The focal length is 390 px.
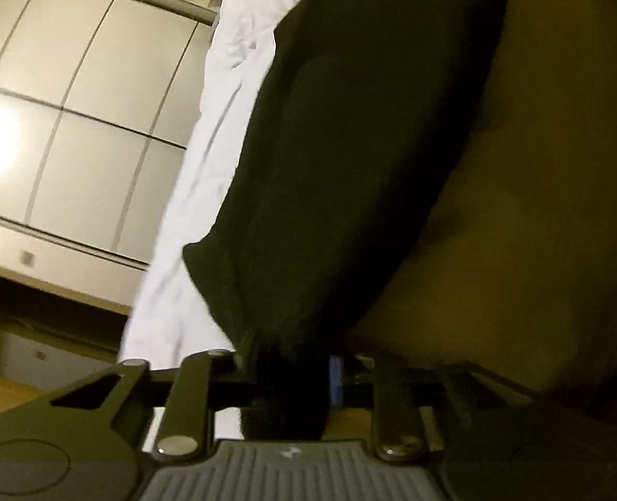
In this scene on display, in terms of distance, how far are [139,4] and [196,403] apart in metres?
2.78

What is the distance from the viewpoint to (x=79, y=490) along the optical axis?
0.143 feet

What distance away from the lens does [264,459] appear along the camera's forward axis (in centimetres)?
6.0

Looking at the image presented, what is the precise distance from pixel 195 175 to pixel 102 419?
91.3cm

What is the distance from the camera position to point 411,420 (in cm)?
7.1

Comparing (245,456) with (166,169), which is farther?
(166,169)

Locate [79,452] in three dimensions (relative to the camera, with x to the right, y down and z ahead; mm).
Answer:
(-40, 36, 52)

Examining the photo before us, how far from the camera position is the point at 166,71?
2.17 meters

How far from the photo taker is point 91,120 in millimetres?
2024

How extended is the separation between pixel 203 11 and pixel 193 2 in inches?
4.11

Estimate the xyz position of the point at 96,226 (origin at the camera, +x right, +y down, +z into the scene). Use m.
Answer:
(-1.319, -0.149, 2.147)

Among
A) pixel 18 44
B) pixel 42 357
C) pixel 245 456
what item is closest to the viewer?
pixel 245 456

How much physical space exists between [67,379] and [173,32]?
3.03m

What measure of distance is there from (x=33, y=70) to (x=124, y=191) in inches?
41.76

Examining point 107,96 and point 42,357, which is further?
point 42,357

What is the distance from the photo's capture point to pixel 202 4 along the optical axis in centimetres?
204.9

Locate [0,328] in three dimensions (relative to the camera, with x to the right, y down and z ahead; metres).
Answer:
(-2.678, 0.702, 2.521)

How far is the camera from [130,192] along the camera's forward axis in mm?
2212

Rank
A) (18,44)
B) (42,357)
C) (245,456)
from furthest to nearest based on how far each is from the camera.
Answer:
(42,357) > (18,44) > (245,456)

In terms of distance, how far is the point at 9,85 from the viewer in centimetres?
172.9

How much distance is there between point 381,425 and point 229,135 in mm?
734

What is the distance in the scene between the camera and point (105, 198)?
2147mm

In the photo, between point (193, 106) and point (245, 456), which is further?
point (193, 106)
